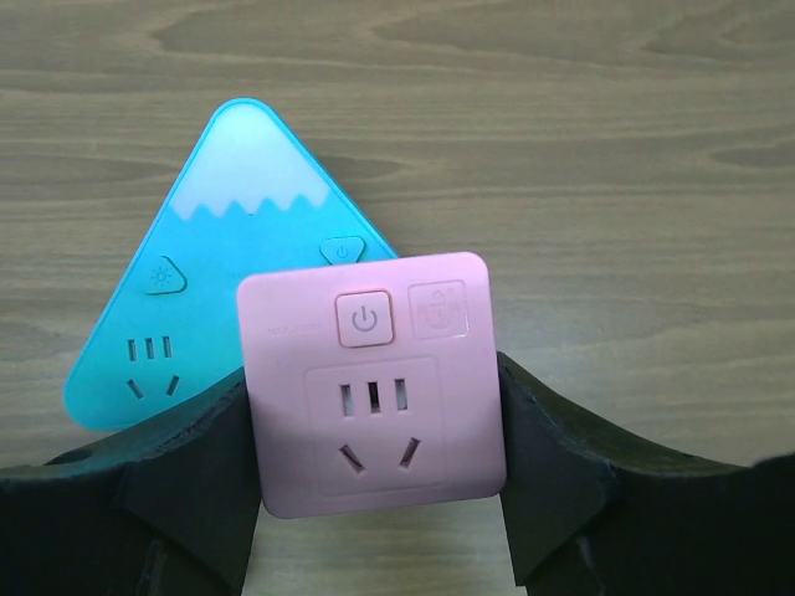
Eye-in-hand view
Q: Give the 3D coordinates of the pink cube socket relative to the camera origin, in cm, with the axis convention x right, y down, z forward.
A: [-0.7, 1.3, 11.2]
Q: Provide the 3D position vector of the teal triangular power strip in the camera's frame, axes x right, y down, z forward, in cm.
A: [-5.2, -3.4, 17.4]
